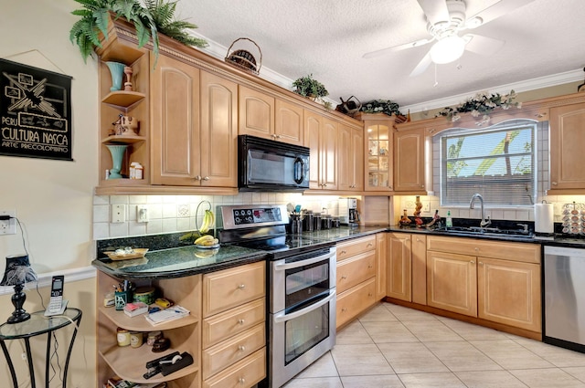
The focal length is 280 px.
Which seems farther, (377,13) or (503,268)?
(503,268)

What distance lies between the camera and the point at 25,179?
1.54 metres

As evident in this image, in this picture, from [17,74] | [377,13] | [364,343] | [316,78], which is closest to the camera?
[17,74]

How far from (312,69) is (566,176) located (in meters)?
2.72

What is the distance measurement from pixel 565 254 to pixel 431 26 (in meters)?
2.28

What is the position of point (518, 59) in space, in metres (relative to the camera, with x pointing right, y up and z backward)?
(2.17, 1.29, -2.72)

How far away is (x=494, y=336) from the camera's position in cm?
275

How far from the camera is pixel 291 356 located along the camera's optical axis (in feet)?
6.80

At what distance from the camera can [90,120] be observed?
5.84 ft

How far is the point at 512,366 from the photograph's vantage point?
226 cm

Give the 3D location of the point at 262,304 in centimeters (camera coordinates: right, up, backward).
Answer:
(-20, -75, -193)

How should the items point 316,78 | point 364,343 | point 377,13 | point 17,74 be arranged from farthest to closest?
1. point 316,78
2. point 364,343
3. point 377,13
4. point 17,74

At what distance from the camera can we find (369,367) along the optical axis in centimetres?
224

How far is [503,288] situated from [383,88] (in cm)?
248

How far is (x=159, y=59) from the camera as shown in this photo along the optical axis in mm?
1766

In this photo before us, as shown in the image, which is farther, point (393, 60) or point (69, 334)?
point (393, 60)

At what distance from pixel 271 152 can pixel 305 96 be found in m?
0.83

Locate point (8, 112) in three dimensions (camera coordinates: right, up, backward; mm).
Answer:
(-1501, 430, -1500)

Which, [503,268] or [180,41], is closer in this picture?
[180,41]

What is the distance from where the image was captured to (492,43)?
1.96 meters

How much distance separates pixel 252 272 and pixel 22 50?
1800 millimetres

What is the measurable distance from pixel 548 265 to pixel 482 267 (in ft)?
1.69

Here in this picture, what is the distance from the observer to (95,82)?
180 cm
